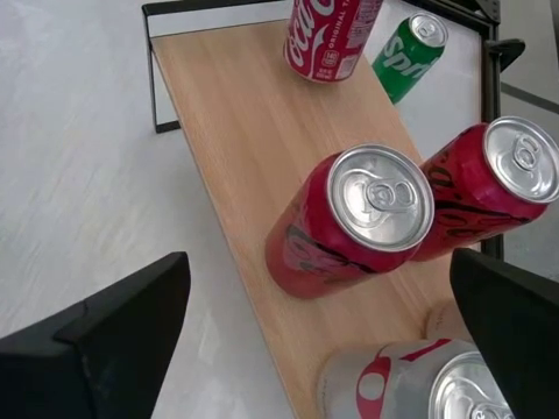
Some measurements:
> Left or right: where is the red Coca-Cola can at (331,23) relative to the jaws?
right
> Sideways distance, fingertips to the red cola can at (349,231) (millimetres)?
18 right
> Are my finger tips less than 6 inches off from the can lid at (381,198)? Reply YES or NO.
YES
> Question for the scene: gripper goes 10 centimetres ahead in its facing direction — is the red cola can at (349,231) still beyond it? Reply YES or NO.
NO
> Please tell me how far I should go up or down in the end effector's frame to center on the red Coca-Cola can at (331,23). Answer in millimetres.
87 up
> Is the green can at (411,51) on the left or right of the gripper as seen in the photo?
right
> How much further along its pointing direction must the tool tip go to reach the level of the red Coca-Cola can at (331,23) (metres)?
0.219
